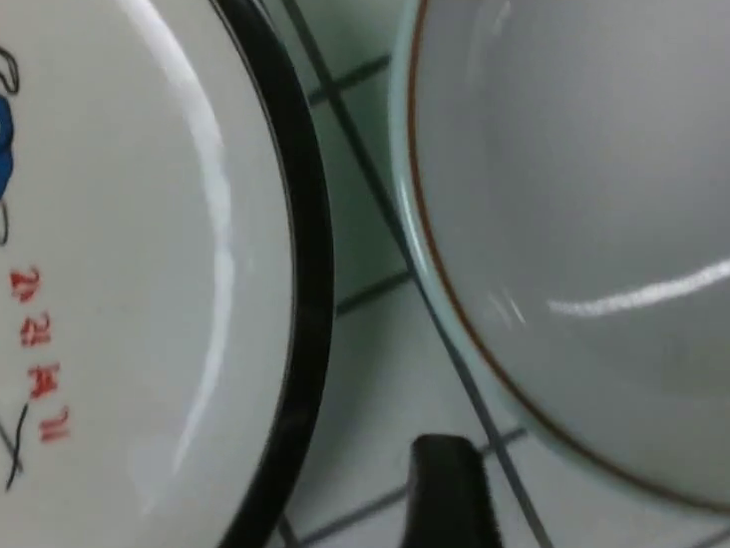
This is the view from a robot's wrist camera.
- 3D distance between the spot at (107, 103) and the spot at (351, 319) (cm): 6.6
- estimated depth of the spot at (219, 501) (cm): 17.1
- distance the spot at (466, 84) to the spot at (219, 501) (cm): 9.7
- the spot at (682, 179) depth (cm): 19.5
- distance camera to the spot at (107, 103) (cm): 17.0
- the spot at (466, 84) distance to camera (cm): 18.7
